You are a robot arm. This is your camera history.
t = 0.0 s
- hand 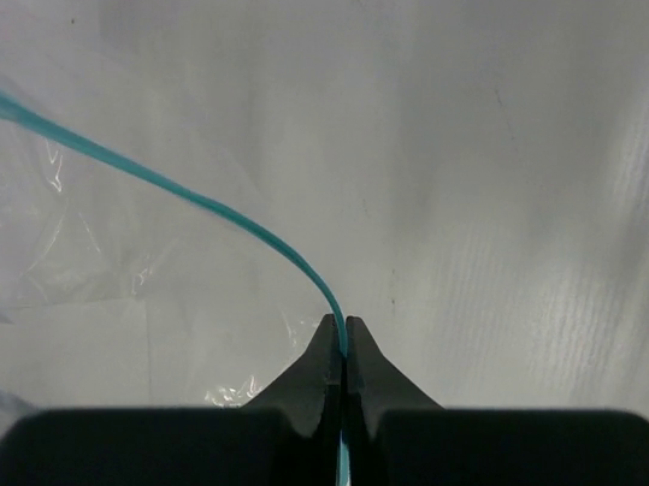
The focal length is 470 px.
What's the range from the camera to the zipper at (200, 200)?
27.3 centimetres.
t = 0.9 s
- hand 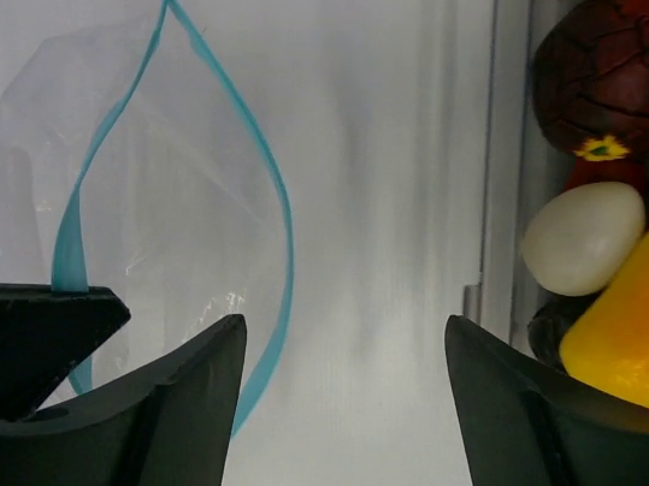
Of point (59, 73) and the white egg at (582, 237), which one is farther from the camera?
Point (59, 73).
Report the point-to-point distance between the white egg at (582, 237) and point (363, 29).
18.9 centimetres.
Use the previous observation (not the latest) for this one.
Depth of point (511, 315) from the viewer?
21.1 centimetres.
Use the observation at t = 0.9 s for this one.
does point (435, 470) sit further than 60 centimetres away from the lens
Nope.
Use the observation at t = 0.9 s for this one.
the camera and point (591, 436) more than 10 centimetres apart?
Nope.
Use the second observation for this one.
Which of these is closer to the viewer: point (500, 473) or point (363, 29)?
Point (500, 473).
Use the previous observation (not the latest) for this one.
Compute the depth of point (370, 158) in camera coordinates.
22.2 centimetres.
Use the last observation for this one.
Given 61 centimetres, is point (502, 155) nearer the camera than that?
Yep.
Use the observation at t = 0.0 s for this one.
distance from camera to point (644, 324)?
18.5 centimetres.
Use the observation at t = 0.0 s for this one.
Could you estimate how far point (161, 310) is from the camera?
32.7 centimetres.
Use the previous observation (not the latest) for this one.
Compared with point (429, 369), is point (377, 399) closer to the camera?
Yep.
